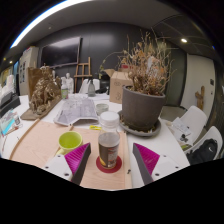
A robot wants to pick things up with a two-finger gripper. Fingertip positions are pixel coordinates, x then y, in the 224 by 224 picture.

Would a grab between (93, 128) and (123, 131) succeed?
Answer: Yes

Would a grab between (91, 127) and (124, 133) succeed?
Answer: Yes

